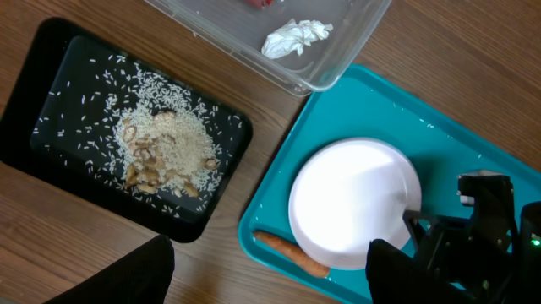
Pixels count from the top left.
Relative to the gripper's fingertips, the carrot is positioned 2.9 cm to the right, 22.1 cm down and 21.2 cm forward.
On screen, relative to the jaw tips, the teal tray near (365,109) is higher.
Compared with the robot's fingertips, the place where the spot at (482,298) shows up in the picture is lower.
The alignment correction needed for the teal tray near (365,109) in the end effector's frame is 12.9 cm to the right and 3.9 cm down.
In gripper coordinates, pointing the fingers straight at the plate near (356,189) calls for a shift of 11.8 cm to the right and 14.2 cm down.
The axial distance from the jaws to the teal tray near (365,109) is 29.2 cm.
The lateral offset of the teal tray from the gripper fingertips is 12.9 cm to the right.
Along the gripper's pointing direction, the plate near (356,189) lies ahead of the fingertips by 25.0 cm.
